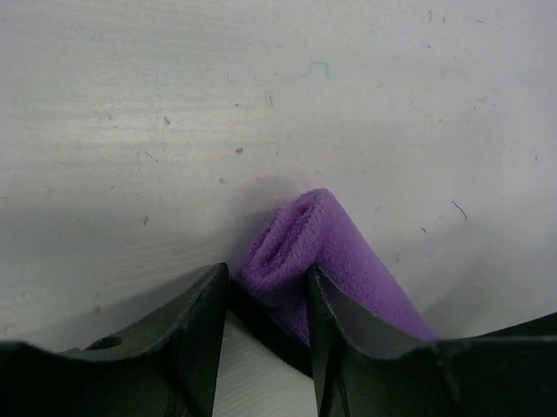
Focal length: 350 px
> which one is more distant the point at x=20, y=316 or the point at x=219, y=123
point at x=219, y=123
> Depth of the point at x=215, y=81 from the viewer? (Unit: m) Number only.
0.149
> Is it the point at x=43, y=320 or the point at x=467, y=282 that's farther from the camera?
point at x=467, y=282
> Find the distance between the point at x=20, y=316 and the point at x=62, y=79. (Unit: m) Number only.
0.080
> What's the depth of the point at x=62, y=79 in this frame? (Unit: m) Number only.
0.119
